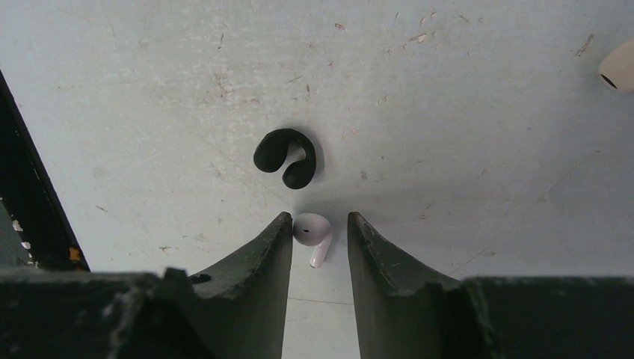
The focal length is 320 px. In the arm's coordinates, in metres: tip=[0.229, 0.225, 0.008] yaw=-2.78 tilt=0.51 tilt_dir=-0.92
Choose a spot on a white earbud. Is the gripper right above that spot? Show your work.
White earbud: at (311, 226)
Where the gripper would land: (318, 218)
Gap right in the image ≈ -0.002 m
Gap up in the image ≈ -0.003 m
Image right, in the arm's axes = (cos(yaw), sin(yaw)) = (cos(-2.78), sin(-2.78)) = (-0.935, -0.354)
Image up, in the arm's axes = (-sin(yaw), cos(yaw)) = (0.354, -0.935)
Move = gap right × image right + gap up × image up = -0.002 × (-0.935, -0.354) + (-0.003) × (0.354, -0.935) = (0.001, 0.004) m
Target = tip + move = (0.229, 0.225) + (0.001, 0.004) = (0.230, 0.229) m
Length of the move = √(0.001² + 0.004²) = 0.004 m
Lined up (within 0.02 m)? 0.004 < 0.02, so yes
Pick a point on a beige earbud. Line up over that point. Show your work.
Beige earbud: at (617, 65)
Where the gripper would land: (318, 218)
Gap right in the image ≈ 0.101 m
Gap up in the image ≈ 0.067 m
Image right, in the arm's axes = (cos(yaw), sin(yaw)) = (cos(-2.78), sin(-2.78)) = (-0.935, -0.354)
Image up, in the arm's axes = (-sin(yaw), cos(yaw)) = (0.354, -0.935)
Move = gap right × image right + gap up × image up = 0.101 × (-0.935, -0.354) + 0.067 × (0.354, -0.935) = (-0.071, -0.098) m
Target = tip + move = (0.229, 0.225) + (-0.071, -0.098) = (0.158, 0.127) m
Length of the move = √((-0.071)² + (-0.098)²) = 0.121 m
Lined up to begin with (within 0.02 m)? 0.121 ≥ 0.02, so no
